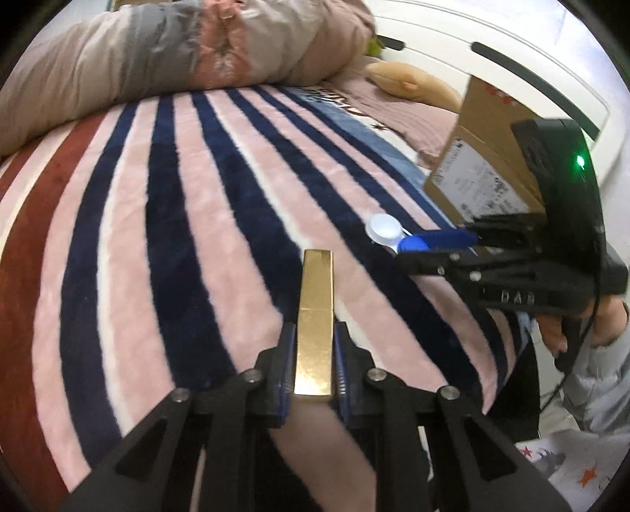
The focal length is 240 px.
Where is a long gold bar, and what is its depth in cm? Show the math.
Pixel: (315, 315)
Opposite edges: (296, 324), (333, 326)
Size in pixels = √((333 − 296)² + (326 − 324)²) = 37 px
True size ≈ 1.8 cm
Depth = focal length × true size ÷ size in pixels = 240 × 1.8 ÷ 37 = 11.7 cm
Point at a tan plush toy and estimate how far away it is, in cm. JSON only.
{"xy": [413, 83], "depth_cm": 37.5}
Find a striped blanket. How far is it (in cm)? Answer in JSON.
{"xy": [177, 196], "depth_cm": 16.3}
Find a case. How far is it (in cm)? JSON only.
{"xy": [393, 233], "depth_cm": 18.3}
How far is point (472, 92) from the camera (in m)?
0.163
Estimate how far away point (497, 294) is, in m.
0.098
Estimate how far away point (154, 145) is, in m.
0.205
